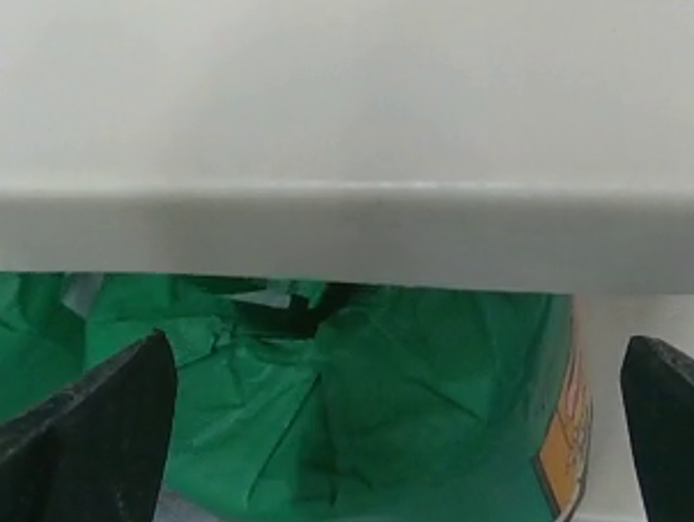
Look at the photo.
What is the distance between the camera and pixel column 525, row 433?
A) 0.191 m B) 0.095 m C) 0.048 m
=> A)
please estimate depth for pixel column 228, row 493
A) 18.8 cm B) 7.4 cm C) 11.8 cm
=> A)
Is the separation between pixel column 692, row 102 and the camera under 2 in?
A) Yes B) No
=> B)
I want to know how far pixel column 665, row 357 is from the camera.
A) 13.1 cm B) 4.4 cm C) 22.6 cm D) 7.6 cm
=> A)
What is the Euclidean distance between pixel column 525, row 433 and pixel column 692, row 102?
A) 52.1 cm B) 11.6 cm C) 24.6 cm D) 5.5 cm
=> B)
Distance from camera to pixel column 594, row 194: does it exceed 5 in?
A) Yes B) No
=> B)
